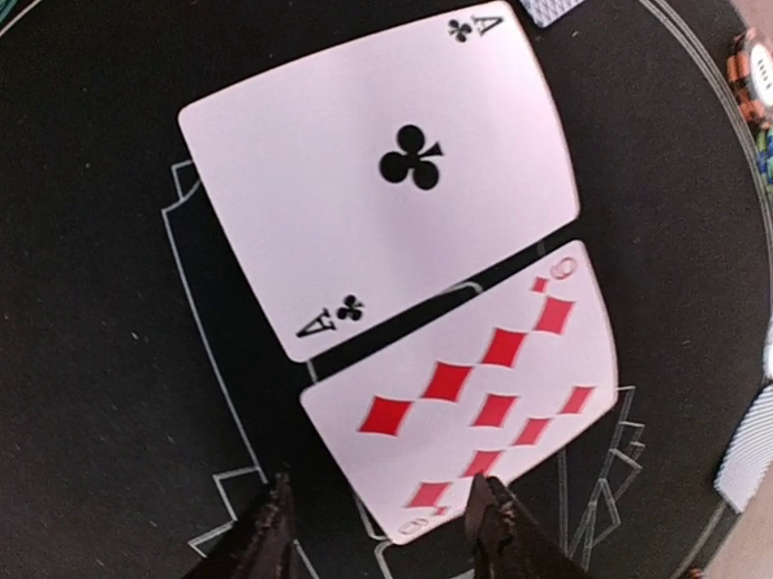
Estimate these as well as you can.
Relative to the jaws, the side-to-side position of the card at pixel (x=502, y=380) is 0.032 meters right.
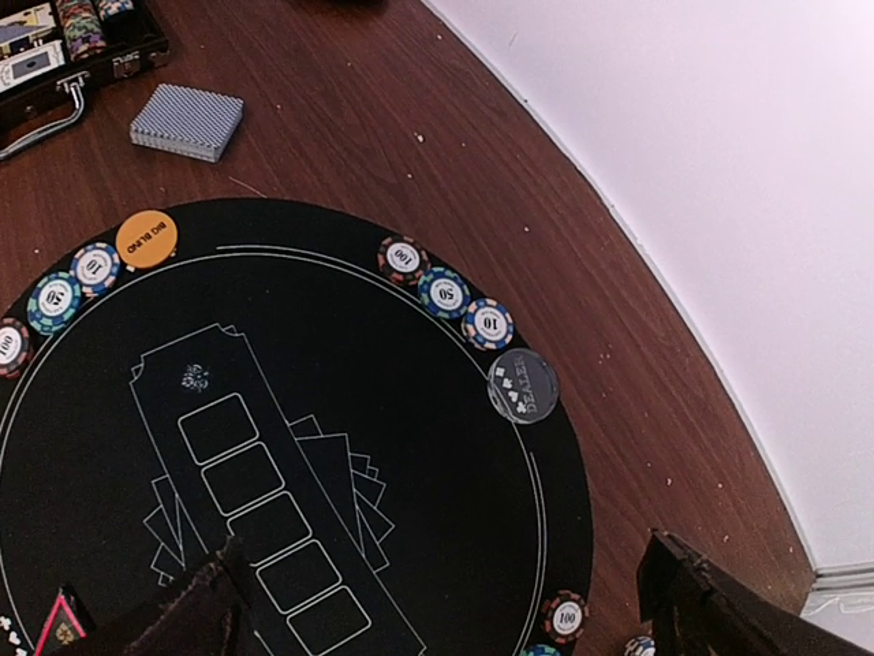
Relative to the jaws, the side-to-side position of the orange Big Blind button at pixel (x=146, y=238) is 0.219 meters left.
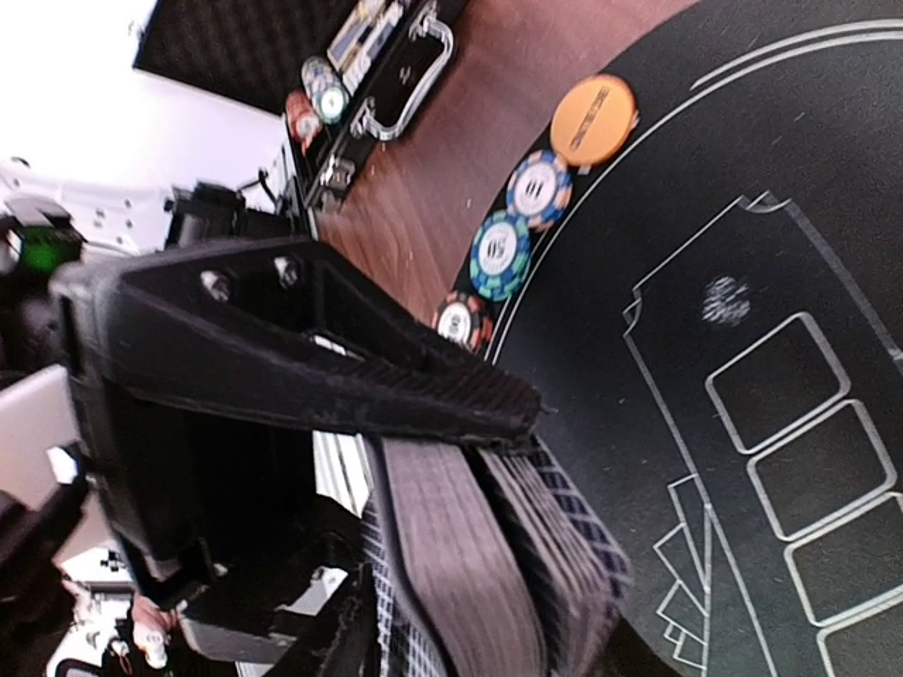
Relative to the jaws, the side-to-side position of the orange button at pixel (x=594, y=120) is 0.064 meters right.
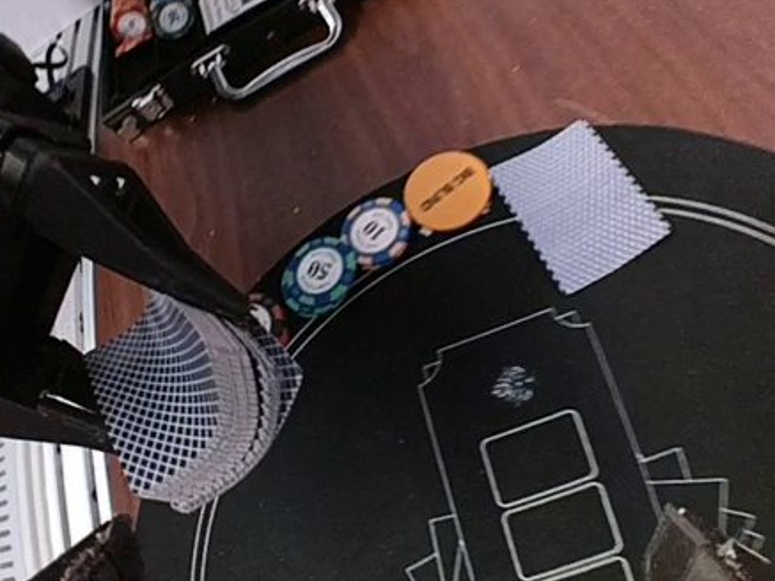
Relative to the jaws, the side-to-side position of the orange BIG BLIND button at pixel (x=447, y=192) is 0.028 meters right.
